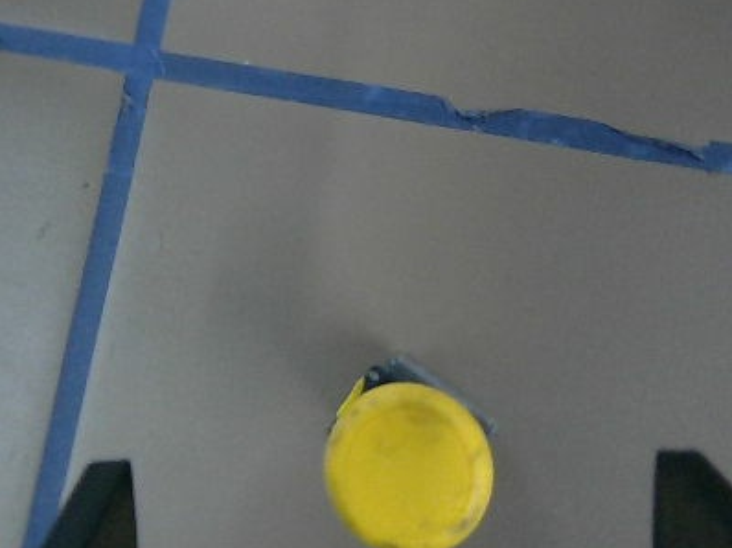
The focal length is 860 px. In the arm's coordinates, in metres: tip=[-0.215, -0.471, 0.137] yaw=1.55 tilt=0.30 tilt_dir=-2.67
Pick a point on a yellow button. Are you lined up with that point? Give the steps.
Yellow button: at (409, 469)
Spot straight below the gripper: (406, 429)
Offset right in the picture ~ 0.000 m
Offset up in the picture ~ -0.010 m
Picture right, in the arm's axes = (cos(yaw), sin(yaw)) = (cos(1.55), sin(1.55)) = (0.021, 1.000)
Picture up, in the arm's axes = (-sin(yaw), cos(yaw)) = (-1.000, 0.021)
Move = offset right * picture right + offset up * picture up = 0.000 * (0.021, 1.000) + (-0.010) * (-1.000, 0.021) = (0.010, 0.000) m
Goal = tip + move = (-0.215, -0.471) + (0.010, 0.000) = (-0.205, -0.471) m
Distance to move = sqrt(0.010**2 + 0.000**2) = 0.010 m
Lined up (within 0.02 m)? 0.010 < 0.02, so yes
